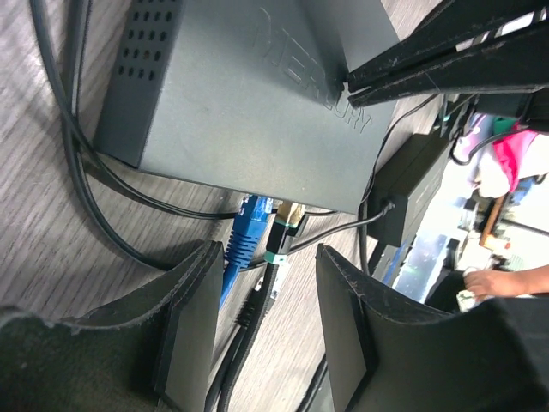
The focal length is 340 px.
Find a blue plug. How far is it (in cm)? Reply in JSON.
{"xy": [249, 219], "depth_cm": 14.3}
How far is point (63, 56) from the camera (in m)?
0.09
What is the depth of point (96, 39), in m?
0.09
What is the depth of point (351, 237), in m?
0.29
